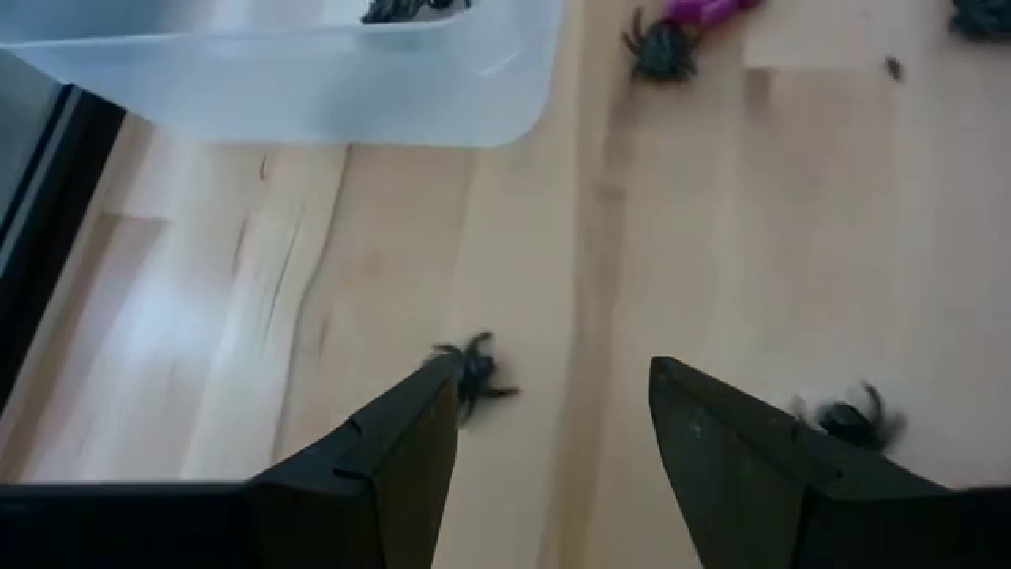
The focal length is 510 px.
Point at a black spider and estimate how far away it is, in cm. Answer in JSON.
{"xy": [661, 48], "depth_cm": 17.6}
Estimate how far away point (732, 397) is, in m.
0.084
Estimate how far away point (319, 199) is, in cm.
19.8
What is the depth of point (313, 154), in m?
0.205
